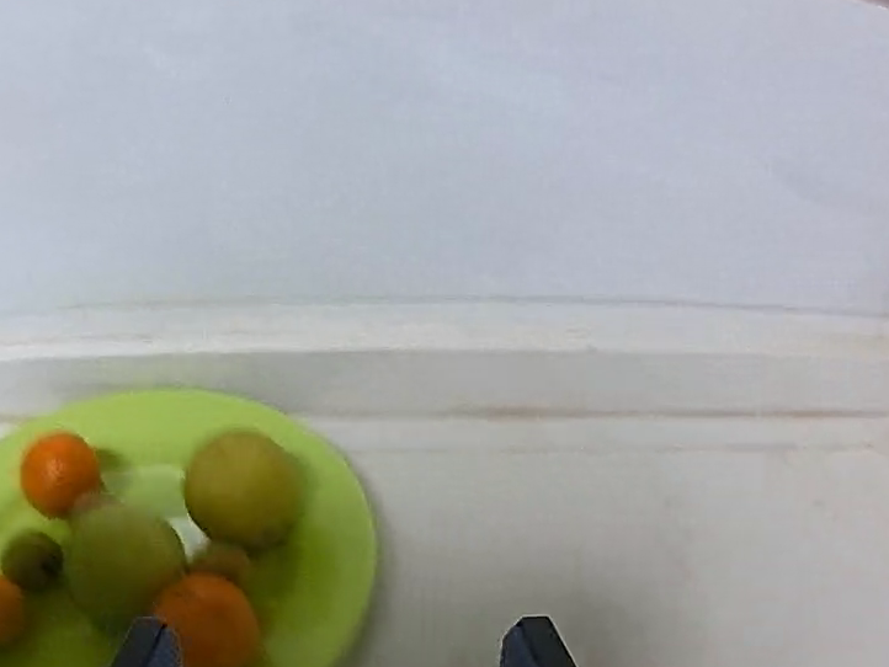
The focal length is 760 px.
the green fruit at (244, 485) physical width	1.9 inches
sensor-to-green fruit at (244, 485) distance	12.0 inches
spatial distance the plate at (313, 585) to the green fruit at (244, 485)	1.9 inches
